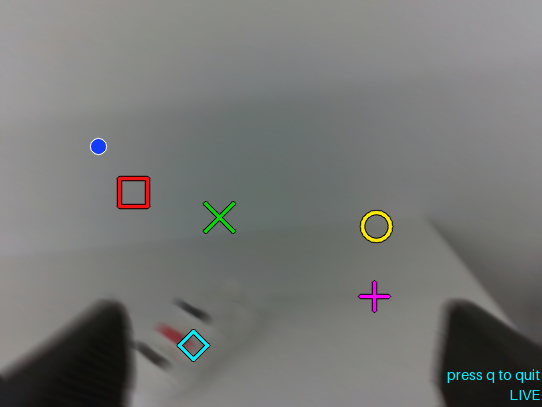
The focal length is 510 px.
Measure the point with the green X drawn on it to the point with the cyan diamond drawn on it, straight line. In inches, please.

11.0 in.

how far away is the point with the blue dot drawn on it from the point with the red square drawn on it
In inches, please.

2.8 in.

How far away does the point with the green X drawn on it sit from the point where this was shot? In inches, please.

26.4 in.

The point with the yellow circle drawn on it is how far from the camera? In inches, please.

26.6 in.

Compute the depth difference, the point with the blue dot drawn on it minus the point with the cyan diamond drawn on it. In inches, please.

8.5 in.

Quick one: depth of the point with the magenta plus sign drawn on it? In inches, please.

20.2 in.

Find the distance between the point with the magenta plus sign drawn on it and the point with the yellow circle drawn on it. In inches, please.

7.0 in.

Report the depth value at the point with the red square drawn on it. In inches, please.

25.6 in.

